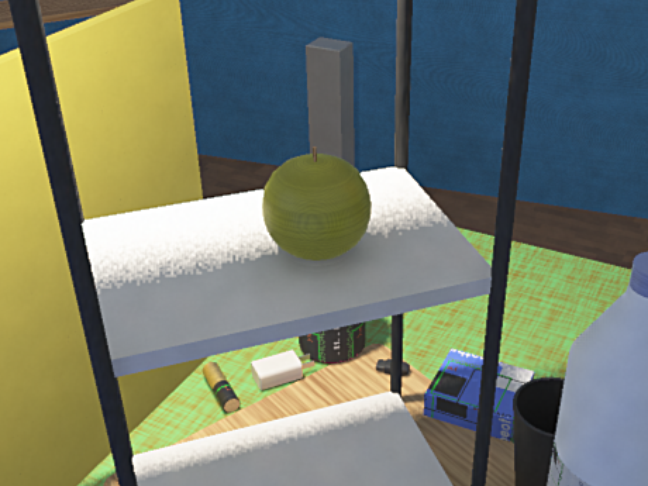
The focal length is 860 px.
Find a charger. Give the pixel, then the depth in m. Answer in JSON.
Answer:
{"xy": [279, 369], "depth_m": 0.894}

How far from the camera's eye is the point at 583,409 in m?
0.554

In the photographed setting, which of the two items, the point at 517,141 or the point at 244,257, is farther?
the point at 244,257

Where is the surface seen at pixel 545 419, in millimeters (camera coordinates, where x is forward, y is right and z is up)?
(763, 199, -158)

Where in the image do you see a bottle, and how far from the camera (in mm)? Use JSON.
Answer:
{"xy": [620, 444], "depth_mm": 545}

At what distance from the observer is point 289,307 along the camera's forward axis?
1.866 feet

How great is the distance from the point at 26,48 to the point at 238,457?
1.590 feet

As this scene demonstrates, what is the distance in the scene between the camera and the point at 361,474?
2.550 feet

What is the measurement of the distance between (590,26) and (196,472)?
2363mm

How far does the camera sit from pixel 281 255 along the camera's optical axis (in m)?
0.623

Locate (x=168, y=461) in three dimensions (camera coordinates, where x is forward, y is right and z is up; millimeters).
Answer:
(799, -144, -202)

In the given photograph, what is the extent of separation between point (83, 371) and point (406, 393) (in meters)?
0.551

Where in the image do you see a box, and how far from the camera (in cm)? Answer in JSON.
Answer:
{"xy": [462, 393], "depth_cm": 84.1}

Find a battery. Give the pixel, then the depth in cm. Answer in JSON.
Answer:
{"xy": [221, 386], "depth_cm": 88.0}

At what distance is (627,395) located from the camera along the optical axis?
0.528 m

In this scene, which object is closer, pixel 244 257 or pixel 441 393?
pixel 244 257

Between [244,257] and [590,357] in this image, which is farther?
[244,257]

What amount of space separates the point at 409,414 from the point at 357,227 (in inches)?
12.45

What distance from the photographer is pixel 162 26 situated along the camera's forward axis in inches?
47.80

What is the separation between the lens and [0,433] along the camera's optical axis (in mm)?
1117

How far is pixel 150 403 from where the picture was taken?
140.2cm
